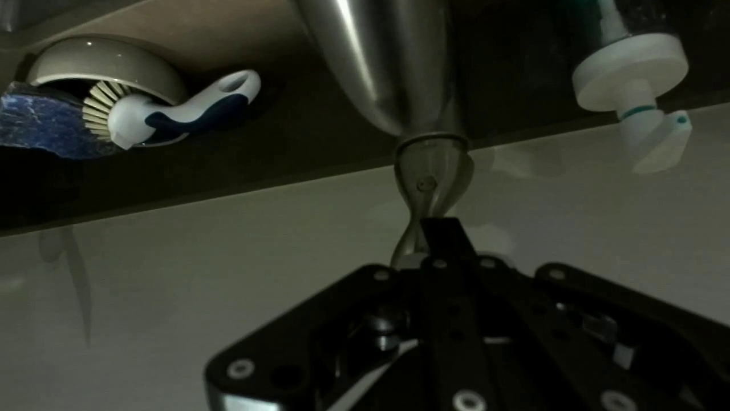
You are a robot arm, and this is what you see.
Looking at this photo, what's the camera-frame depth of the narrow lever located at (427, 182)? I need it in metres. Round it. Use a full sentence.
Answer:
The narrow lever located at (427, 182) is at a depth of 0.24 metres.
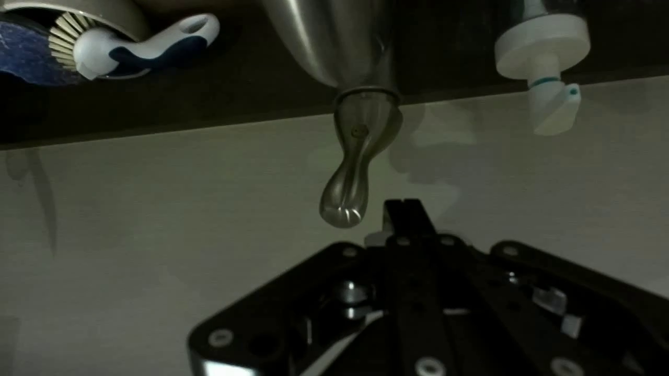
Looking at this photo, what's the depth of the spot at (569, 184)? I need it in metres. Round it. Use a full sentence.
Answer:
The spot at (569, 184) is at a depth of 0.32 metres.
